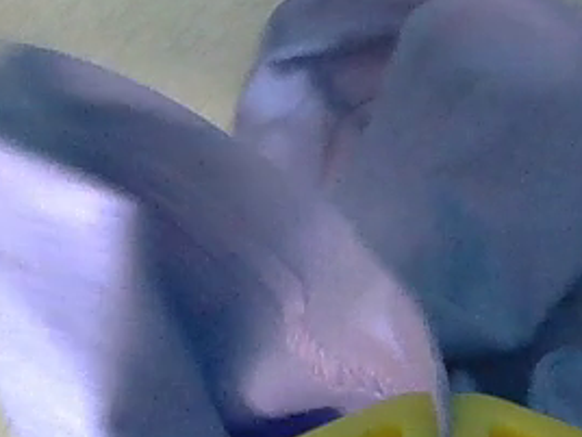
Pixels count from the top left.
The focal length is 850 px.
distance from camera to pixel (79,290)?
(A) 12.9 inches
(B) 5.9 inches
B

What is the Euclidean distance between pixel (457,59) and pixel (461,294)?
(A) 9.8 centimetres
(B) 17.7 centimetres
A

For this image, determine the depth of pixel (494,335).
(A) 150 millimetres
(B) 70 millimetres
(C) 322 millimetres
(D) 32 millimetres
C

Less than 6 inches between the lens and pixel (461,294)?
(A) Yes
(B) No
B

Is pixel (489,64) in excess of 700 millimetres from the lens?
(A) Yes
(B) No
B

